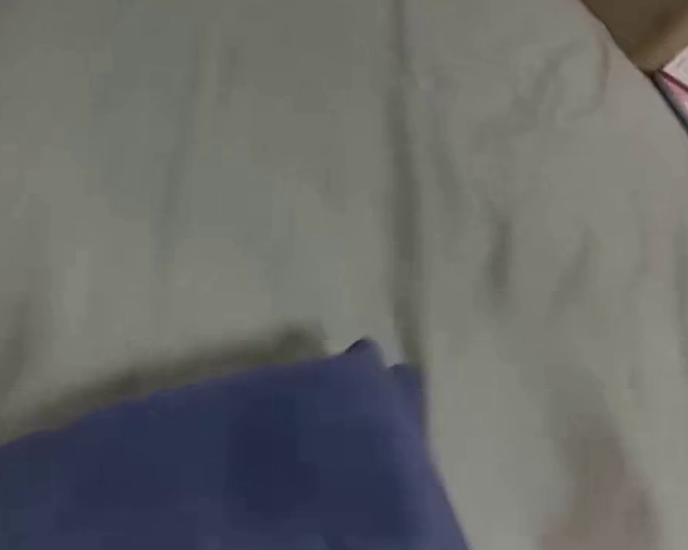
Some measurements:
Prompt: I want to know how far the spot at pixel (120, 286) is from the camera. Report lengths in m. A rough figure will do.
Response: It's roughly 0.18 m from the lens.

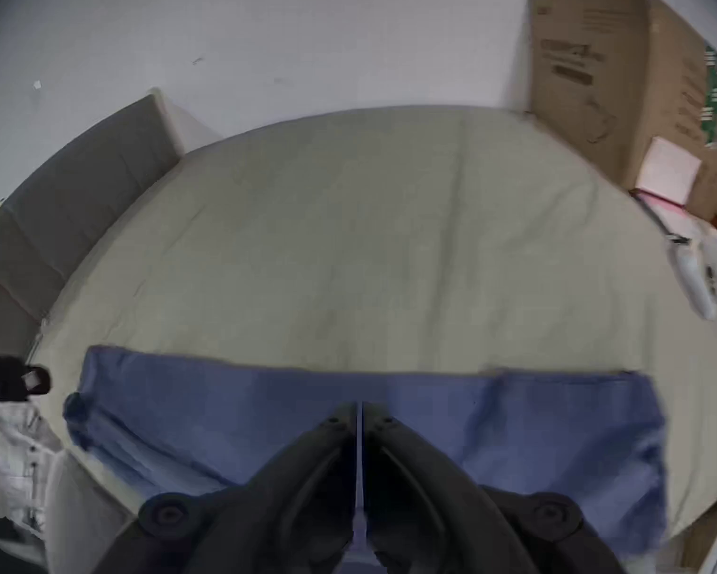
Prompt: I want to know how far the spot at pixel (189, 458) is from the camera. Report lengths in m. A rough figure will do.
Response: It's roughly 0.18 m from the lens.

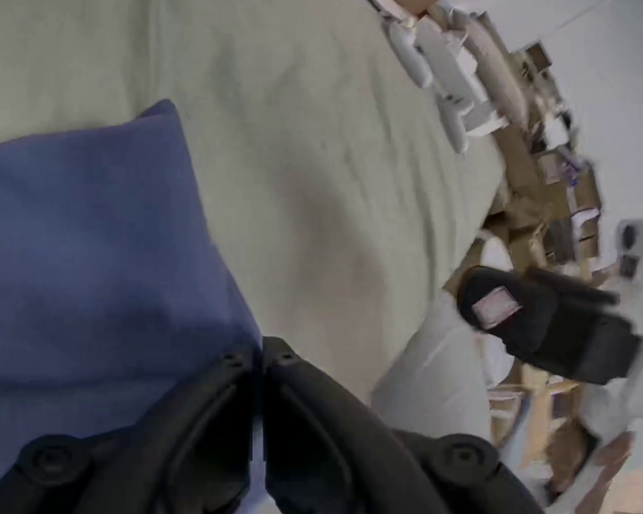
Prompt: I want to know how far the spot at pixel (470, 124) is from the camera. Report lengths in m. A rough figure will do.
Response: It's roughly 0.52 m from the lens.

